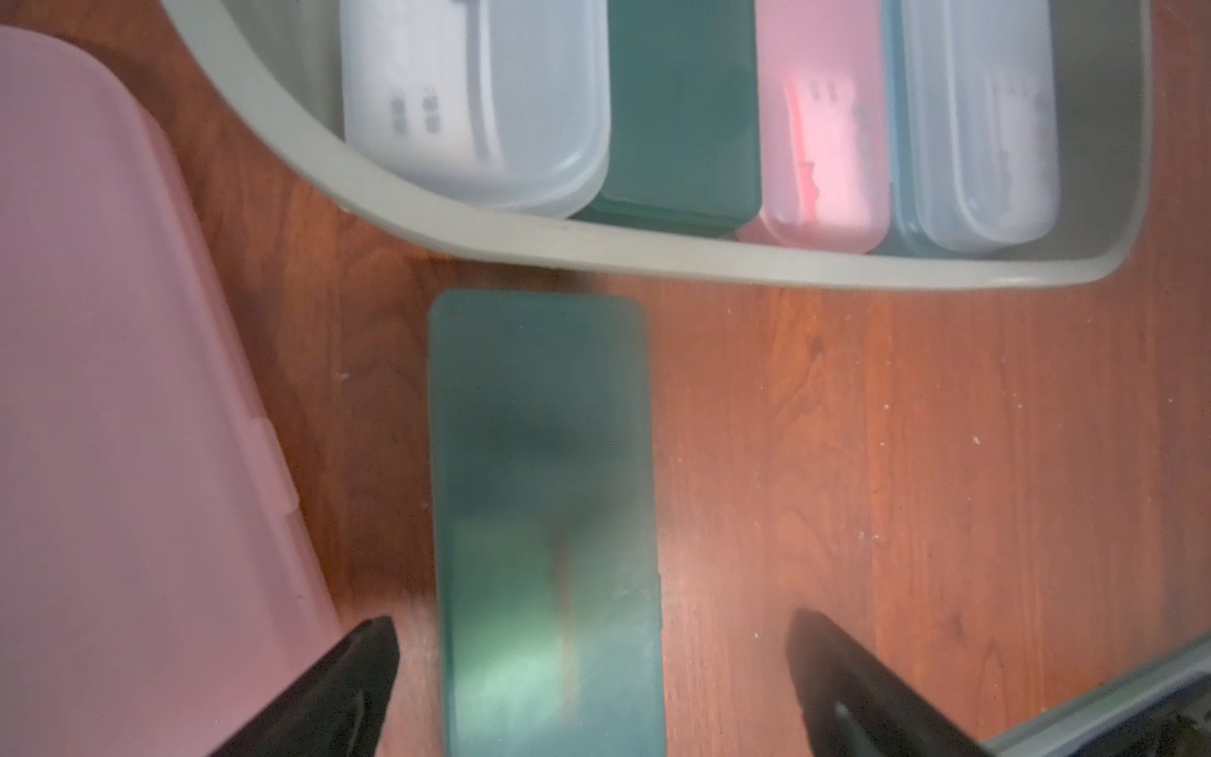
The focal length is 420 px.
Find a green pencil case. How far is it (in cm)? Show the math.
Position in the image: (544, 492)
Edges: (434, 529), (654, 518)
Size in the image = sqrt((654 - 434)**2 + (529 - 518)**2) = 220 px
Physical size ~ 7.0 cm
Depth = focal length * physical size / size in the image = 420 * 7.0 / 220 = 13.4 cm
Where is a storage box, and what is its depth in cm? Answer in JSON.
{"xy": [655, 262], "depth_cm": 9.8}
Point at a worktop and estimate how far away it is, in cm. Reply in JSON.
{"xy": [918, 459], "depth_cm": 22.0}
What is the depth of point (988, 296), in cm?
24.3
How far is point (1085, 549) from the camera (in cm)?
27.3
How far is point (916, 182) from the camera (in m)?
0.191
